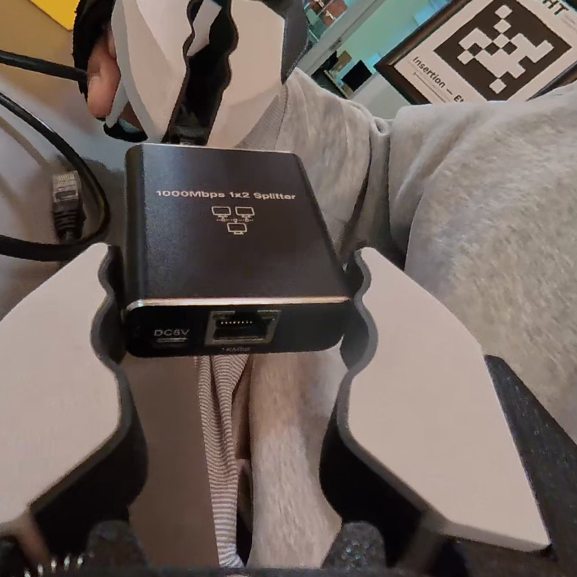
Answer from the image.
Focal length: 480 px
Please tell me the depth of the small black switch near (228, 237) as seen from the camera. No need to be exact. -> 0.11m
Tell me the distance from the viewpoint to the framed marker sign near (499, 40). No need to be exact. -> 0.84m
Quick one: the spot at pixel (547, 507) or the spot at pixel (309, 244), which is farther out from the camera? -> The spot at pixel (309, 244)
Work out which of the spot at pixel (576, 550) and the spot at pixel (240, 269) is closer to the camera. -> The spot at pixel (576, 550)
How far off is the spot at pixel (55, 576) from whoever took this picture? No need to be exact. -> 0.05m
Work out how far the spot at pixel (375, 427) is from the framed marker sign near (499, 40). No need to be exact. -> 0.94m
